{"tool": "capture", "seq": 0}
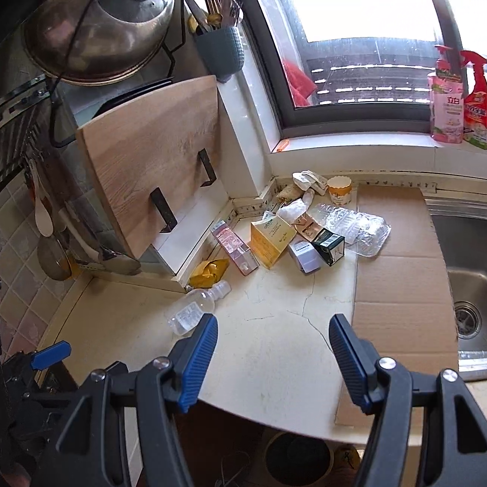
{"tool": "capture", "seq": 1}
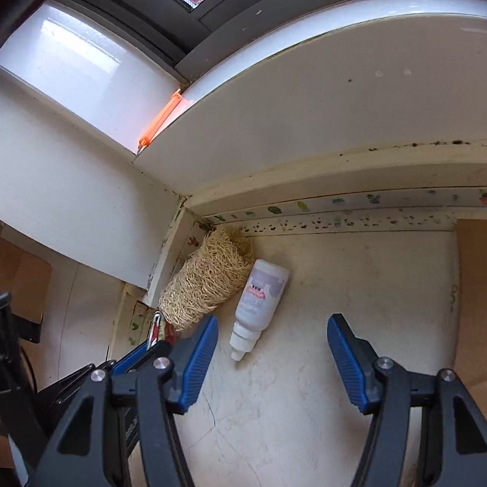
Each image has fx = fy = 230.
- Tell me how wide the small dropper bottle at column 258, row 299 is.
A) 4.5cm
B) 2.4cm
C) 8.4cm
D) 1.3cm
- B
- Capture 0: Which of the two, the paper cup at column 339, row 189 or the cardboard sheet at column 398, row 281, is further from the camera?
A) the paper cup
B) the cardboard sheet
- A
